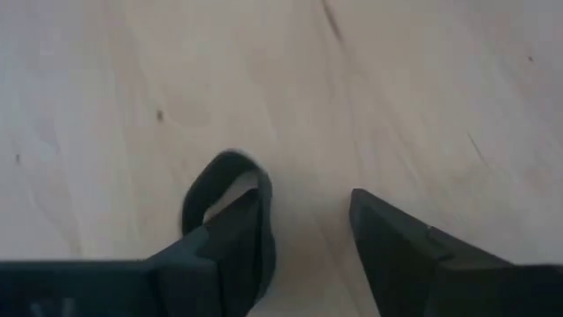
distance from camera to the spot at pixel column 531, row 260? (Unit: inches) It's about 3.6 inches away.
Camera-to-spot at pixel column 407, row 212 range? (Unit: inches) Roughly 4.0 inches from the viewpoint.
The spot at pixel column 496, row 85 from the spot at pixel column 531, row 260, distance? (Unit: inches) My estimate is 2.4 inches.
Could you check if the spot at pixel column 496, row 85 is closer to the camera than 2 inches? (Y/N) N.
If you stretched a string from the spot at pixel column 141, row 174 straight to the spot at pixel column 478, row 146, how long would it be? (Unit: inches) Approximately 4.9 inches.
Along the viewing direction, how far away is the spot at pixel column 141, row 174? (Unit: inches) Estimated at 4.5 inches.
